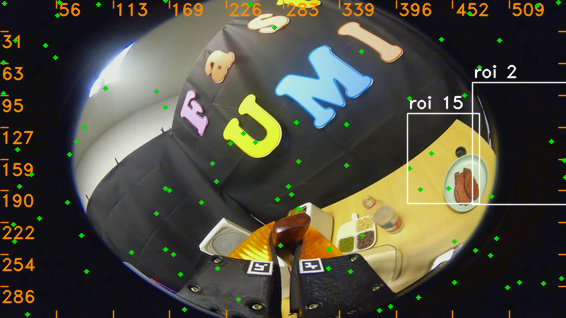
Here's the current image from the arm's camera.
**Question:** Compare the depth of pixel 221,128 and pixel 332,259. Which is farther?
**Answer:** Pixel 221,128 is further.

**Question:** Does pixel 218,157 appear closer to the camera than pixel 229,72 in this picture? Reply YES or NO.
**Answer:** NO

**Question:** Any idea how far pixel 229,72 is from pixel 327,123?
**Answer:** Looks like 0.573 m.

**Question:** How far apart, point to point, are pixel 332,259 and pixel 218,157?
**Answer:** It's about 0.893 m.

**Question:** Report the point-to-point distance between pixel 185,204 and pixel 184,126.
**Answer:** That's roughly 0.806 m.

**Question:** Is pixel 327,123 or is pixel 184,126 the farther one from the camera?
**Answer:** Pixel 184,126, by depth.

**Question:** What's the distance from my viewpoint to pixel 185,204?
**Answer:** Somewhere near 1.046 m.

